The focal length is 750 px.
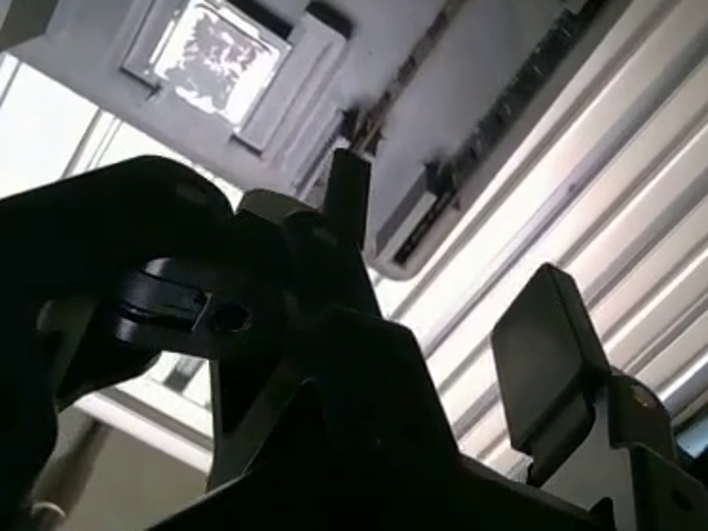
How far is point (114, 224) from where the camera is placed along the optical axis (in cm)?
9.6

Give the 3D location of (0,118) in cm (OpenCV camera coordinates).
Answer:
(-13.2, -5.5, 29.3)

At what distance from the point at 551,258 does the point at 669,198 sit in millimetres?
52

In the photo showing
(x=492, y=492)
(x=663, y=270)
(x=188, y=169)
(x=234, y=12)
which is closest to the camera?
(x=492, y=492)

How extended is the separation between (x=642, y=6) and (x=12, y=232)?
23.1 cm

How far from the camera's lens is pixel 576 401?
120 millimetres

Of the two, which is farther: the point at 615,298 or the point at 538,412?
the point at 615,298

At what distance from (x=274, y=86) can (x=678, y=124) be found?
0.148 m

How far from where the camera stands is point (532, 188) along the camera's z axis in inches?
11.32

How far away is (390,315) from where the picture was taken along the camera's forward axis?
32.0cm

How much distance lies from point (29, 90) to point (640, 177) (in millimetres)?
232

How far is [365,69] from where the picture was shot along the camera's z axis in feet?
0.861

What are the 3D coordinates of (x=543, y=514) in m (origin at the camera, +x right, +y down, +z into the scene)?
(0.021, 0.027, 0.080)

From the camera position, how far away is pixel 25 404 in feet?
0.231

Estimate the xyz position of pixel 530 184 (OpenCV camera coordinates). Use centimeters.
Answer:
(6.9, -3.1, 28.7)

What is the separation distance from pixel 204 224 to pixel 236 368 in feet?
0.068

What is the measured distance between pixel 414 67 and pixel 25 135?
0.151m

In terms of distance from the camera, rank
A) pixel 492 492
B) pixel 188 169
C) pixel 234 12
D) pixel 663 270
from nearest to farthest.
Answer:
pixel 492 492 → pixel 188 169 → pixel 234 12 → pixel 663 270

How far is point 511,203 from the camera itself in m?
0.292

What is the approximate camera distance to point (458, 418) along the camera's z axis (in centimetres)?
34.5

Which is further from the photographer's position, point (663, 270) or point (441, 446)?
point (663, 270)

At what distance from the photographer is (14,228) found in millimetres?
88
